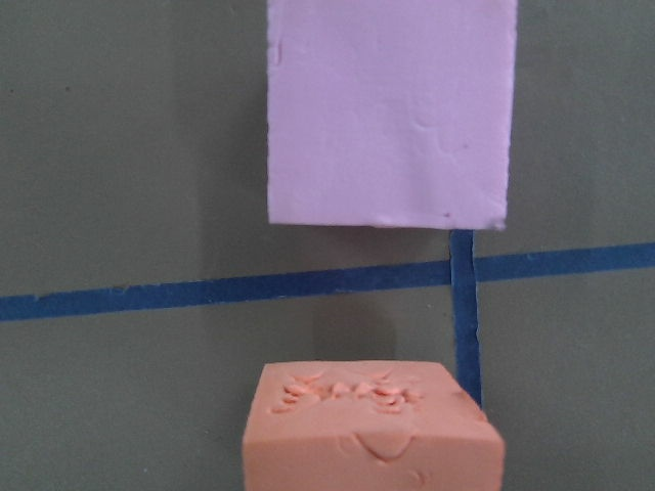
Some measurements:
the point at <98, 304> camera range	0.186 metres
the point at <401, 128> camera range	0.121 metres
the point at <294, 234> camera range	0.184 metres
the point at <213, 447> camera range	0.194 metres
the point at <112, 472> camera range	0.194 metres
